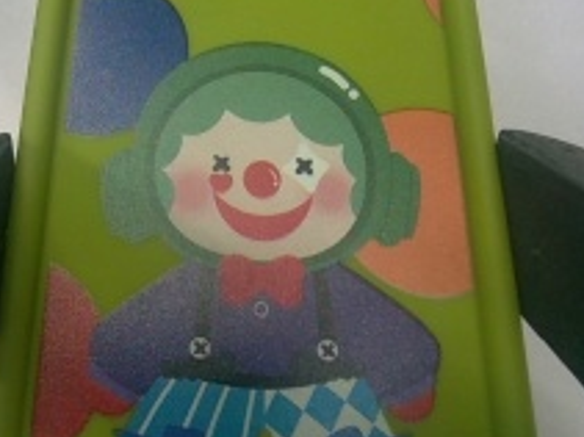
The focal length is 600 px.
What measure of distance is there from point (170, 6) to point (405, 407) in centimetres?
6.6

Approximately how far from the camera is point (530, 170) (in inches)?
3.30

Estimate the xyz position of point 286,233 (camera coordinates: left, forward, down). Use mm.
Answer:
(1, 83, 2)

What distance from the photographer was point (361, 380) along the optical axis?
0.259ft

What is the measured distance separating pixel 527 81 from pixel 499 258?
0.104 m

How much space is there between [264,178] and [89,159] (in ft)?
0.083

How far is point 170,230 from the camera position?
3.23 inches

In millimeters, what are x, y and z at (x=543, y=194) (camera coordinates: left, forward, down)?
(-32, 82, -3)

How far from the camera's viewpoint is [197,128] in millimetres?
85

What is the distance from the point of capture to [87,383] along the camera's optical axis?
0.078m

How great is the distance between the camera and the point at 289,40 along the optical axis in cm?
9.0

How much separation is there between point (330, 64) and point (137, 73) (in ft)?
0.095

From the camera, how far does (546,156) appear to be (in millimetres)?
83

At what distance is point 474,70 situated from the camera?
0.091 metres

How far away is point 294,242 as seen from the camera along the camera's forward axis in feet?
0.272

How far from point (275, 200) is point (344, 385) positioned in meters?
0.026

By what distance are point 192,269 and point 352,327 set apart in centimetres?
2.2

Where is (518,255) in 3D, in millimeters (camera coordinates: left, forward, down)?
(-30, 86, 5)
